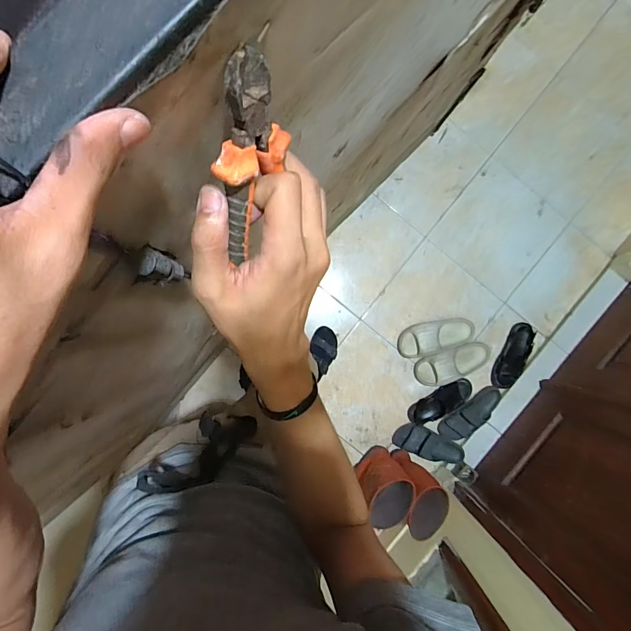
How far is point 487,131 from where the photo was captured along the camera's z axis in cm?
171.7

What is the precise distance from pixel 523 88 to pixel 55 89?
1.943 metres

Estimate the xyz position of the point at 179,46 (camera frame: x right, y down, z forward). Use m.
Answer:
(-0.053, -0.105, 0.158)

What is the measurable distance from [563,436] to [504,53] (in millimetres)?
1512

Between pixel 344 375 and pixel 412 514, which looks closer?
pixel 412 514

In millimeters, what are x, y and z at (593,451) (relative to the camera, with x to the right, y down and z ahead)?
(844, 415, 1199)

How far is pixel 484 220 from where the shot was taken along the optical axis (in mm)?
1614

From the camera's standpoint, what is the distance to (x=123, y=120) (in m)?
0.153

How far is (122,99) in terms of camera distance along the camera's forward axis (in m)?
0.156

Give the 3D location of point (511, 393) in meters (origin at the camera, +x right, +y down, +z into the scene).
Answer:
(0.796, 0.317, 1.604)

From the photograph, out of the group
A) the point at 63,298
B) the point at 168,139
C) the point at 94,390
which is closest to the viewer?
the point at 63,298

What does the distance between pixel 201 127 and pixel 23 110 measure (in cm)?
9.2

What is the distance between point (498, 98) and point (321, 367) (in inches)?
52.47

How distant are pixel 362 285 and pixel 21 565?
141.9 cm

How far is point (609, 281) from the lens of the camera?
1683mm

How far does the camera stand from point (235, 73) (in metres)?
0.191

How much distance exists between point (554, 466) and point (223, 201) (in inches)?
58.90

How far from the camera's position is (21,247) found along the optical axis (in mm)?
127

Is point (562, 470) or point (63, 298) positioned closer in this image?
point (63, 298)

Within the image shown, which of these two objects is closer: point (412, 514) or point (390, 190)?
point (412, 514)

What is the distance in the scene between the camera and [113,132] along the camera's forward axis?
0.151 meters

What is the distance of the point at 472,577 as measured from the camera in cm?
110.1

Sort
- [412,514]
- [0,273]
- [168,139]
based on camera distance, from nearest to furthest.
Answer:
[0,273] < [168,139] < [412,514]
